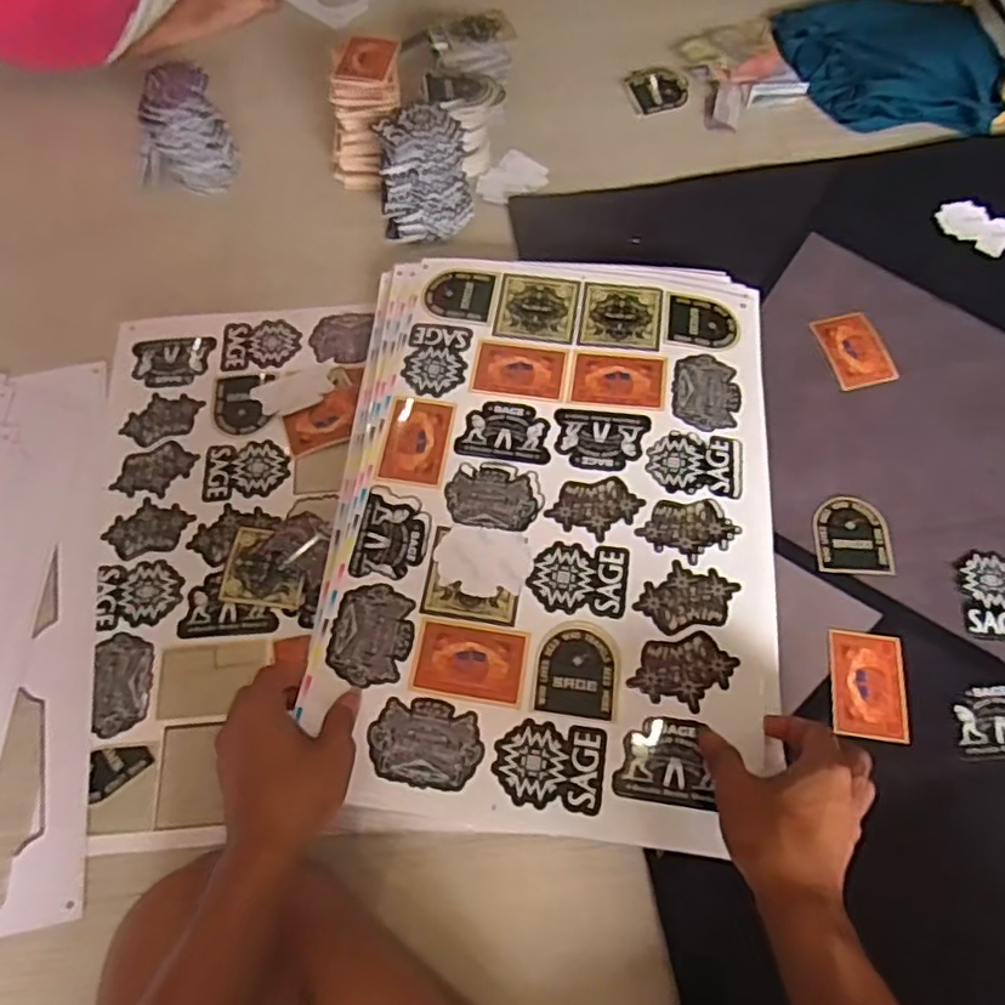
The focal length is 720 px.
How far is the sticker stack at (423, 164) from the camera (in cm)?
72.8
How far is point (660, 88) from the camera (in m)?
0.844
